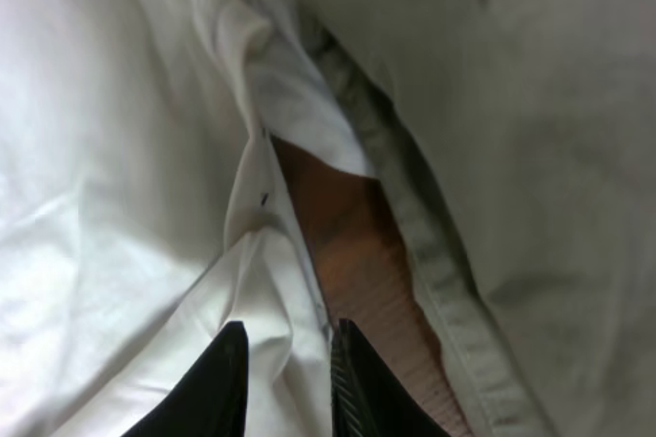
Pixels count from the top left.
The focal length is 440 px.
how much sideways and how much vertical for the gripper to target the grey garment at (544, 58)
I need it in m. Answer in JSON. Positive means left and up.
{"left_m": -0.061, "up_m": 0.058}

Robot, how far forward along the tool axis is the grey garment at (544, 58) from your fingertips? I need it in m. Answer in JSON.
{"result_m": 0.037}

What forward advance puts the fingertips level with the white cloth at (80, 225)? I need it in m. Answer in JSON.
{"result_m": 0.069}

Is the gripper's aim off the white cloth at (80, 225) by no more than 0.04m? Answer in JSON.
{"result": false}

